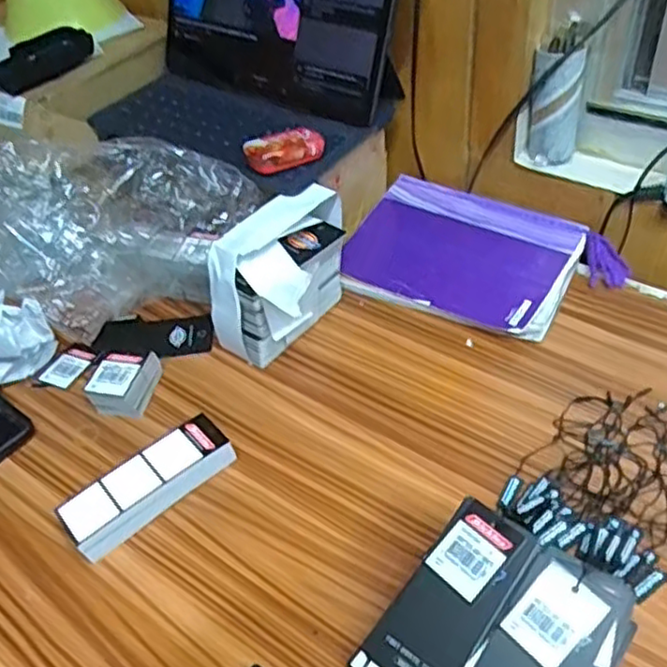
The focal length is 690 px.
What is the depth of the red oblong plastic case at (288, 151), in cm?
60.7
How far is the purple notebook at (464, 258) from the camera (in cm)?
64.8
